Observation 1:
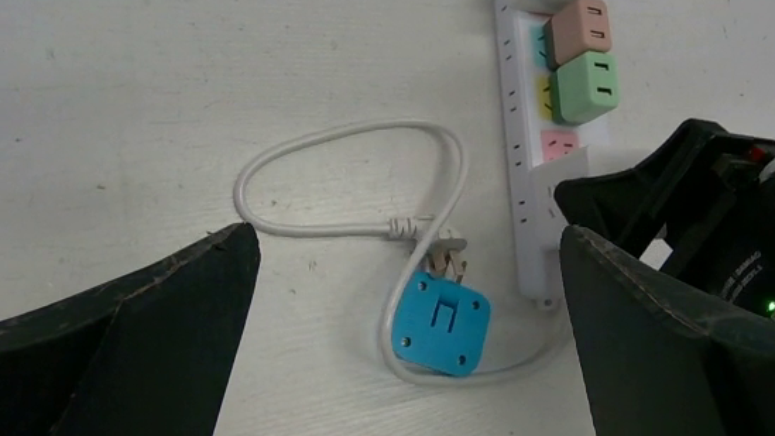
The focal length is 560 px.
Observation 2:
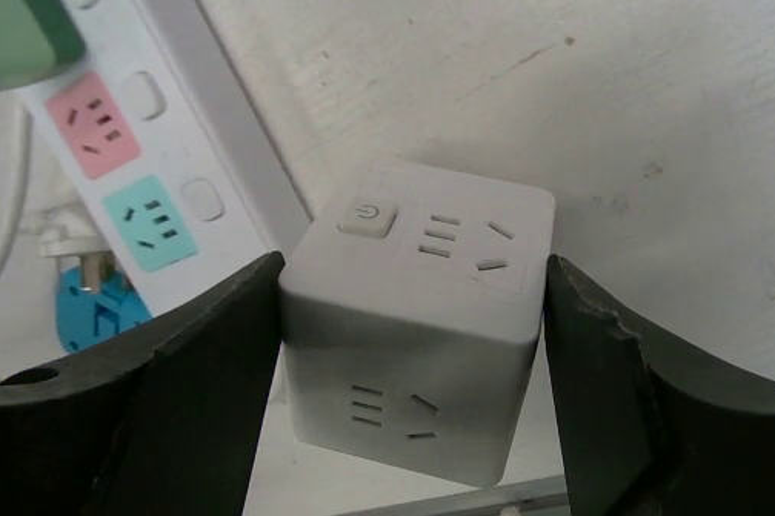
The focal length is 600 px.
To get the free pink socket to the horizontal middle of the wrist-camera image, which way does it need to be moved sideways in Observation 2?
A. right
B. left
A
